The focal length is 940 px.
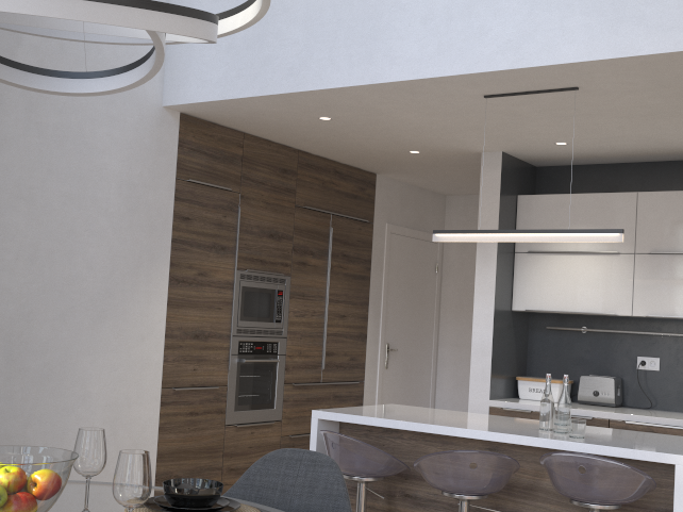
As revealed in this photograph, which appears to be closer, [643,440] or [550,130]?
[643,440]

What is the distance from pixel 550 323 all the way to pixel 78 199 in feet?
11.0

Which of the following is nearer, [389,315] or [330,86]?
[330,86]

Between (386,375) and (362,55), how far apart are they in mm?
3524

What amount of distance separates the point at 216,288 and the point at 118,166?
1.08 m

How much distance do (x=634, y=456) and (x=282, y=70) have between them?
8.74 ft

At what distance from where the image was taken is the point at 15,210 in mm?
4712

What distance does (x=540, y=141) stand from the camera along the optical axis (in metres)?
5.88

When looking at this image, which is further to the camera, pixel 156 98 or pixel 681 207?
pixel 681 207

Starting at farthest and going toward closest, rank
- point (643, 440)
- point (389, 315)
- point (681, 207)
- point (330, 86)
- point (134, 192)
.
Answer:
1. point (389, 315)
2. point (681, 207)
3. point (134, 192)
4. point (330, 86)
5. point (643, 440)

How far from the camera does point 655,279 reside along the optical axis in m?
5.93

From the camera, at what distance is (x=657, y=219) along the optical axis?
595 cm

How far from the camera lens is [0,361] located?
15.2ft

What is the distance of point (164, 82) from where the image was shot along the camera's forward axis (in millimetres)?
5560

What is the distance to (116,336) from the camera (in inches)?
207

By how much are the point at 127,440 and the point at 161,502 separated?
2.96 m

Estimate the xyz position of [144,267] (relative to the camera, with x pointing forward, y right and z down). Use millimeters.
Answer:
(5441, -1136, 68)

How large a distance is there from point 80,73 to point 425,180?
5.46 metres

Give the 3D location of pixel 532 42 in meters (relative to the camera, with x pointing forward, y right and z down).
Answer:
(4.28, 0.86, -0.97)

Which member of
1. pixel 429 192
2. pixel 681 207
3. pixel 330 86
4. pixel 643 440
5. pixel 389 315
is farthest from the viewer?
pixel 429 192

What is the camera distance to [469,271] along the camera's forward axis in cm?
833

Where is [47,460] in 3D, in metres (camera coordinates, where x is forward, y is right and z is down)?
(2.25, -0.70, 0.49)

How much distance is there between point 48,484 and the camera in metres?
2.06
